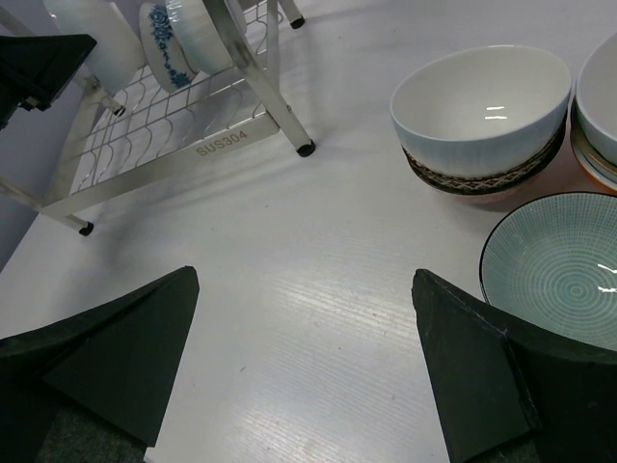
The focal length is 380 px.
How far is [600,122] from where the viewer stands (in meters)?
0.234

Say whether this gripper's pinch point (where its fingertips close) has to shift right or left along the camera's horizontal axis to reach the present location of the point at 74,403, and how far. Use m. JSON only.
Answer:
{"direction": "left", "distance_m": 0.044}

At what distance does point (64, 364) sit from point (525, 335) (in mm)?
95

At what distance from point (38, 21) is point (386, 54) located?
64.9 cm

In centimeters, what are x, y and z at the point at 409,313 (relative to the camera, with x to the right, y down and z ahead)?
(7.8, 6.9, 31.7)

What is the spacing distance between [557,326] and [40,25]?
907 mm

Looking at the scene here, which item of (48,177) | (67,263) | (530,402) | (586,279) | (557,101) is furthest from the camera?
(48,177)

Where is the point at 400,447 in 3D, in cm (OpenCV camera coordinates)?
(6.2, 15.9, 27.6)

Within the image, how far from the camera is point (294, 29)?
23.18 inches

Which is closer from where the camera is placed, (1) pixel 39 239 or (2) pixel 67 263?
(2) pixel 67 263

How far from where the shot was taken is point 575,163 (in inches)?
12.17

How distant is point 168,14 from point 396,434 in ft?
1.698

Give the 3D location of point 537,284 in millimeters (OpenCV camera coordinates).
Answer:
(155, 38, 264)

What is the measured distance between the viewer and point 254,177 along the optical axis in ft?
1.558

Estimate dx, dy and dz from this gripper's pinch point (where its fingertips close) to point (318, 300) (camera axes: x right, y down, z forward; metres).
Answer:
(0.008, 0.048, 0.209)

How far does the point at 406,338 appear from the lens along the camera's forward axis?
309mm

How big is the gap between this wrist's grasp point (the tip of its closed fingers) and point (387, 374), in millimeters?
192

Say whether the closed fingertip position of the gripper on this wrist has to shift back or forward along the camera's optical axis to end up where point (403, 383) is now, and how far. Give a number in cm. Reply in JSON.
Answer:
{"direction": "forward", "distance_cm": 14.5}

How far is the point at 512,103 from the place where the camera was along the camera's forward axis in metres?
0.276

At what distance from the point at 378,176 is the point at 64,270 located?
495 millimetres

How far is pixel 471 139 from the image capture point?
22.8cm

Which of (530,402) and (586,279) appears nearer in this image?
(530,402)

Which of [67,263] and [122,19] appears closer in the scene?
[122,19]

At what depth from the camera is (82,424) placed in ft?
0.258

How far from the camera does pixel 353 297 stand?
345 mm

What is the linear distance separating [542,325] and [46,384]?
275 millimetres

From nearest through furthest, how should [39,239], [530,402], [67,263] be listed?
[530,402], [67,263], [39,239]
